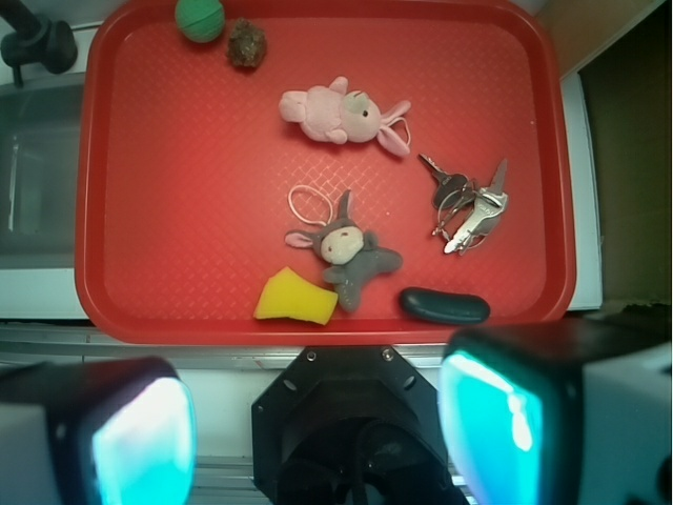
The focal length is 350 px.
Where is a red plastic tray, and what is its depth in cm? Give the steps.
Position in the image: (190, 210)
Edges: (79, 172), (568, 172)
Span in pixels = 568 - 79 = 489 px
Actual span: about 40.1 cm
Depth = focal length * actual span / span in pixels = 350 * 40.1 / 489 = 28.7 cm
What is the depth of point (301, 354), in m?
0.26
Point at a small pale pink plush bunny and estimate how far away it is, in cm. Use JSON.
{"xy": [339, 115], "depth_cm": 25.5}
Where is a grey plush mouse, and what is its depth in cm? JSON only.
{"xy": [346, 251], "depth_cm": 24.3}
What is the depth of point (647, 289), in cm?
24.9
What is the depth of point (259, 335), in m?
0.26
